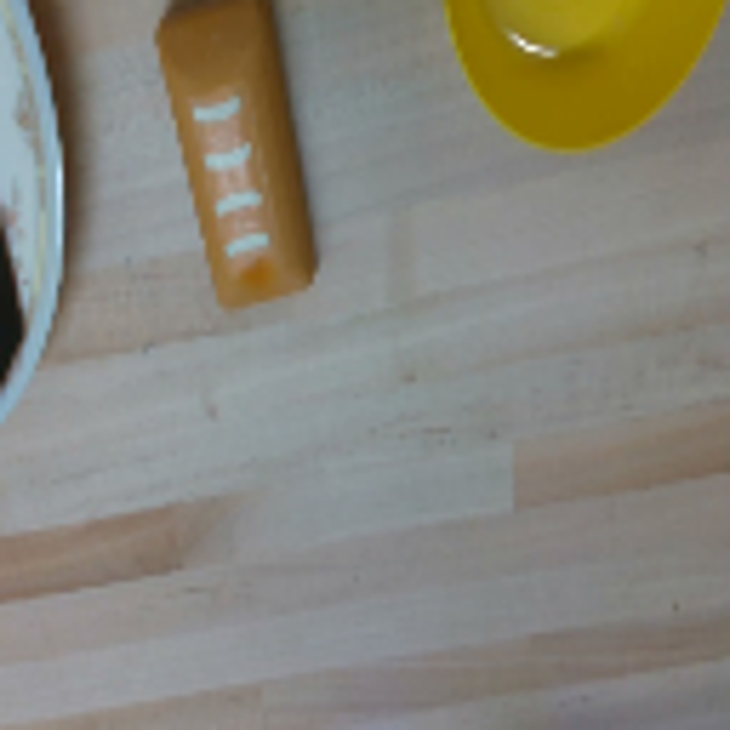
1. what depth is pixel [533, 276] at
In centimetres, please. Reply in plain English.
Pixel [533, 276] has a depth from the camera of 35.2 centimetres.
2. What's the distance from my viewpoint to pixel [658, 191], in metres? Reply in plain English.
Relative to the camera, pixel [658, 191] sits at a depth of 0.340 metres.
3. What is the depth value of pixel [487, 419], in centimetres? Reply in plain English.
In camera coordinates, pixel [487, 419] has a depth of 37.8 centimetres.
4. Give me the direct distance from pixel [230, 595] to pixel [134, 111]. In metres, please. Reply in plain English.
In the real scene, pixel [230, 595] and pixel [134, 111] are separated by 0.209 metres, point to point.
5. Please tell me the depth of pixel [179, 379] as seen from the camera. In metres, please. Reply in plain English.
In this image, the depth of pixel [179, 379] is roughly 0.367 metres.
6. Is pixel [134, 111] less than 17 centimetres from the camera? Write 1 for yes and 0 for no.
0
